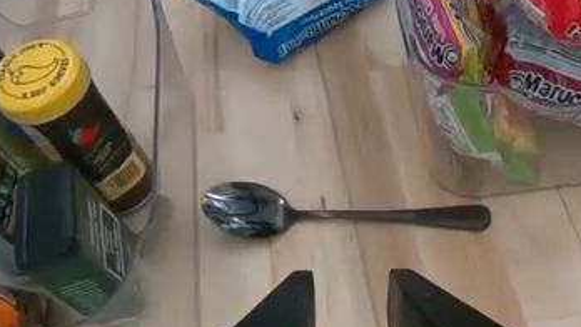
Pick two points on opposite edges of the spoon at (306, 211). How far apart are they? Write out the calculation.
Actual size: about 17.1 cm
Edge pixels: (202, 211), (490, 211)
Size in the image = 490 - 202 = 288 px
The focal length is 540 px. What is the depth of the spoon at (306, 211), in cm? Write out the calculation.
Distance from the camera = focal length * actual size / size in the image = 540 * 17.1 / 288 = 32.1 cm
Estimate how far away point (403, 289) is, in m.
0.096
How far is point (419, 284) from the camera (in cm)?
9.9
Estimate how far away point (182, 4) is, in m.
0.475
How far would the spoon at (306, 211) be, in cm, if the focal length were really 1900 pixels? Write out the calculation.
Distance from the camera = focal length * actual size / size in the image = 1900 * 17.1 / 288 = 112.8 cm
